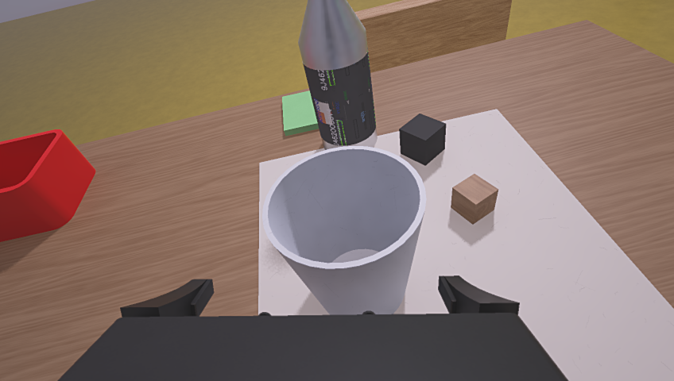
Work out how far the cup at pixel 348,226 is from the camera's viewpoint. [cm]
=> 26.0 centimetres
Is the cube at pixel 474,198 in front of the tile at pixel 299,113, as seen from the camera? (Y/N)
=> Y
What's farther from the viewpoint: the block at pixel 422,139 or pixel 660,82?
=> pixel 660,82
The bin at pixel 44,185 is further than the bottle at pixel 338,74 by how much? [cm]
=> 4.5 centimetres
what is distance between the bottle at pixel 338,74 and the cup at pixel 348,226
[cm]
=> 12.6 centimetres
Depth of pixel 177,158 from the viewer? [cm]
=> 41.0 centimetres
